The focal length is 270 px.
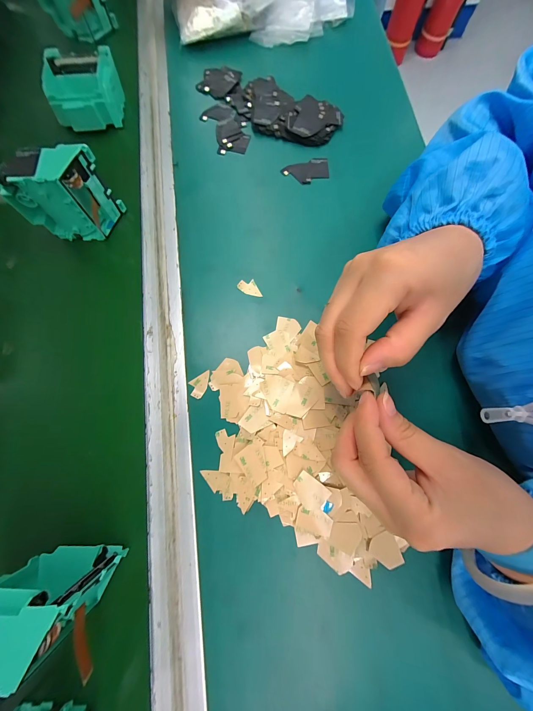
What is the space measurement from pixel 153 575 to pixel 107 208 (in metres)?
0.34

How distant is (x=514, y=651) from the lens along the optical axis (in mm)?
164

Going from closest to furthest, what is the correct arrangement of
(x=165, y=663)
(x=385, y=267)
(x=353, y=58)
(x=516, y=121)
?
(x=385, y=267) < (x=165, y=663) < (x=516, y=121) < (x=353, y=58)

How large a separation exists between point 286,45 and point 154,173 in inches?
9.91

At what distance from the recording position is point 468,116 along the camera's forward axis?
237 mm

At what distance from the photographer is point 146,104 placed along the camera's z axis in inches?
13.17

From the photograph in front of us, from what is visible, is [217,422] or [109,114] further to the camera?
[109,114]

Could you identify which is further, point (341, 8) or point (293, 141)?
point (341, 8)

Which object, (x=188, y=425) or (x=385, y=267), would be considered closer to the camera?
(x=385, y=267)

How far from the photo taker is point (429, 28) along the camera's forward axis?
1.30m

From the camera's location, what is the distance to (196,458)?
23.2 centimetres

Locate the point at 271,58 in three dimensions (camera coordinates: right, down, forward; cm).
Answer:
(0.6, -39.5, 35.7)

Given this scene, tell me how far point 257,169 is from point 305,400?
26.7cm

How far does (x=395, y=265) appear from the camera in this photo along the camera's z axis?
13.9 cm

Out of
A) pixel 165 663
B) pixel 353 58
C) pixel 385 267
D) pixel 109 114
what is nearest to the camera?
pixel 385 267

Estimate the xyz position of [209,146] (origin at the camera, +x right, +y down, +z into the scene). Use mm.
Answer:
(-67, -245, 315)

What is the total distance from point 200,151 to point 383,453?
36.3cm

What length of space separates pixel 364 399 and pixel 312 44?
0.47 metres

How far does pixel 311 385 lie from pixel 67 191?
0.27 m

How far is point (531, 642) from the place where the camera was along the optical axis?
0.536ft

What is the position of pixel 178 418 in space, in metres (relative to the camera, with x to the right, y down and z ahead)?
(-0.079, 0.056, 0.240)

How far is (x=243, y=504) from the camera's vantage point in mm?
217

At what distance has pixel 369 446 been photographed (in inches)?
5.94
